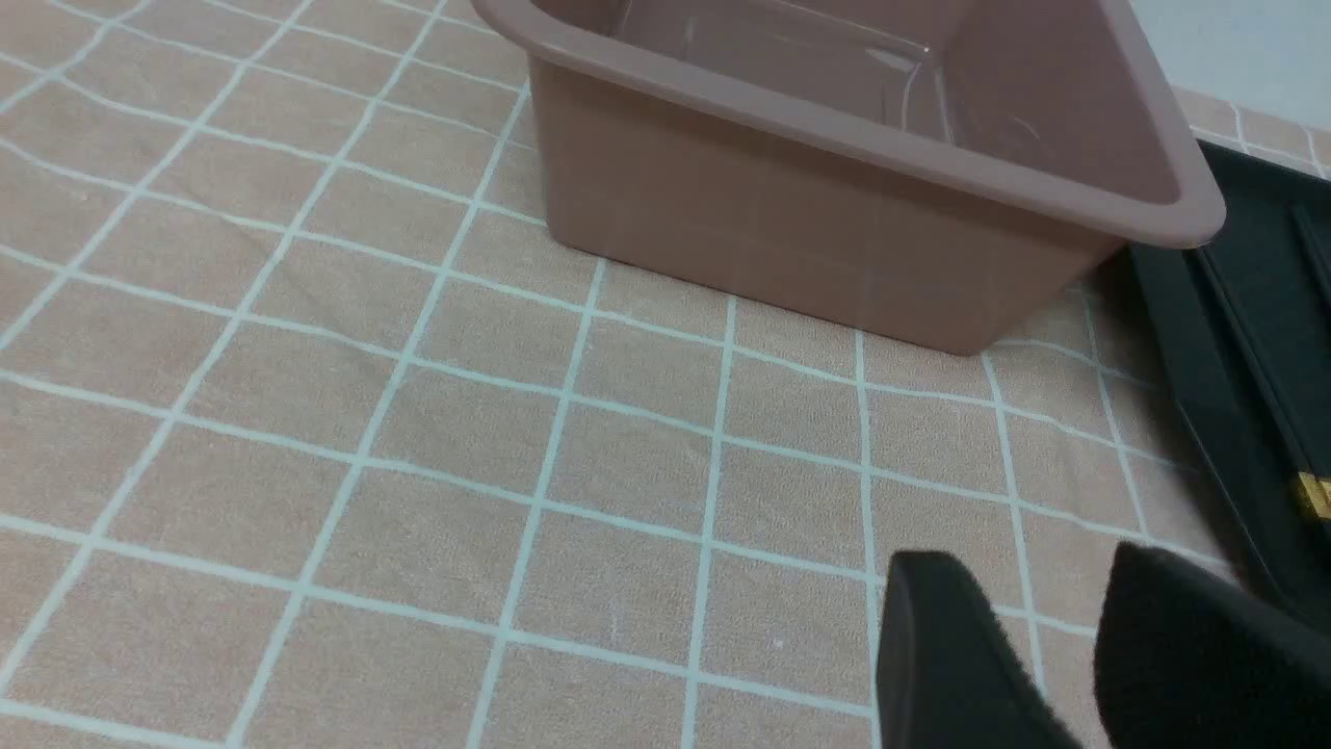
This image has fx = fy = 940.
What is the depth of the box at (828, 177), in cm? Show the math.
True span ≈ 20.2 cm
Edge pixels: (542, 177), (1211, 177)
Apparent span = 1211 - 542 = 669 px
Distance from the camera = focal length · true span / apparent span = 940 · 20.2 / 669 = 28.4 cm
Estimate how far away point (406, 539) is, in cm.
23.5
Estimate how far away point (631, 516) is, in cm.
25.6
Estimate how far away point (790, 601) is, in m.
0.250
